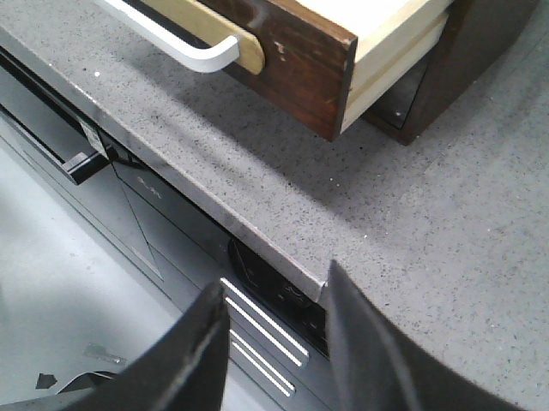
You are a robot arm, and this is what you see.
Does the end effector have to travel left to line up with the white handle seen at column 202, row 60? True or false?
true

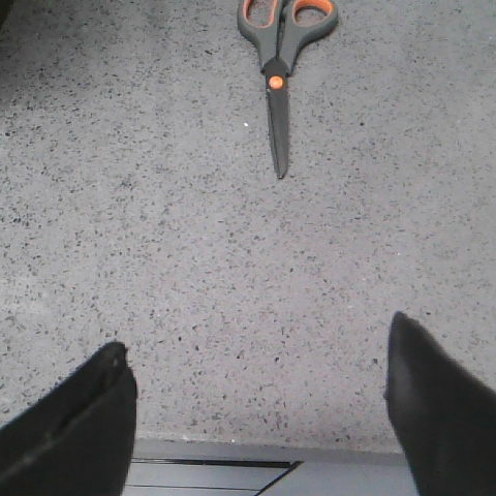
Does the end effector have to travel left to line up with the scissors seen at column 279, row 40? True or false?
false

